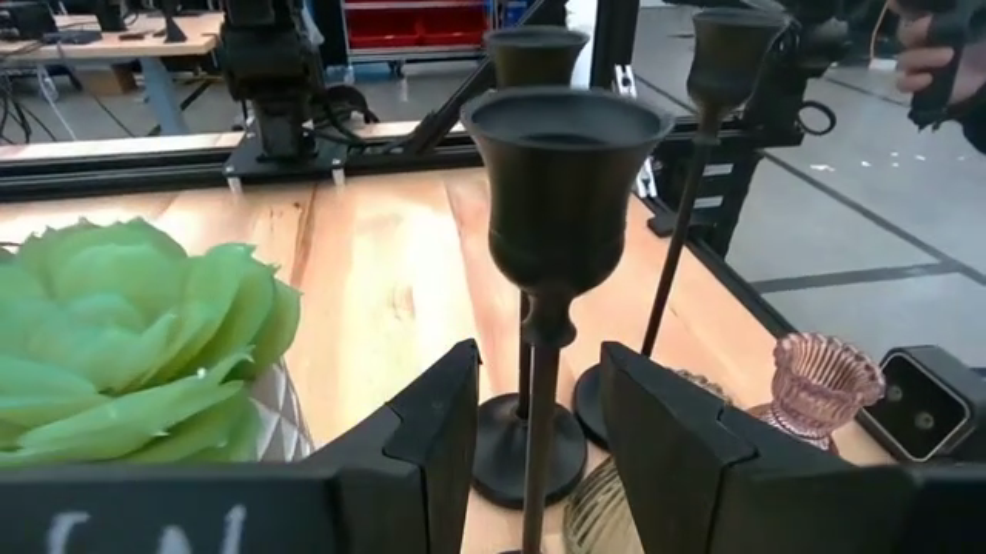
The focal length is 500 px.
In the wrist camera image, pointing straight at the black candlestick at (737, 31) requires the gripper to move up.
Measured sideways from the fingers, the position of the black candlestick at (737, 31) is sixty-nine millimetres to the right.
